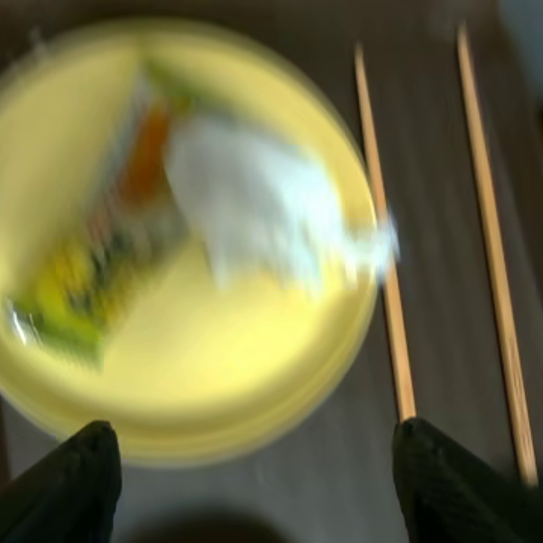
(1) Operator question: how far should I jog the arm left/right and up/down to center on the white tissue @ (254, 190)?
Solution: Right: 0.1cm, up: 1.2cm
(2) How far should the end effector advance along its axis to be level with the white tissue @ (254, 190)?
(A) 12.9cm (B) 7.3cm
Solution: A
